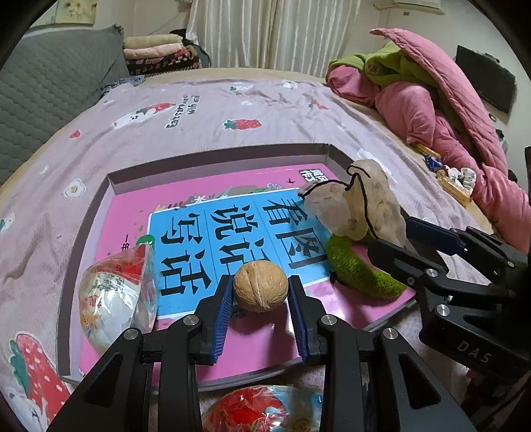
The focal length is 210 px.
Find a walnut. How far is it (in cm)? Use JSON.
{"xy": [261, 284], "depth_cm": 10.4}
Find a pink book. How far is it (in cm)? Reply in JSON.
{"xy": [265, 326], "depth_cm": 12.3}
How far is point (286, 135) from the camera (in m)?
0.345
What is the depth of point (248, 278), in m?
0.108
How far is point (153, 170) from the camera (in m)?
0.212
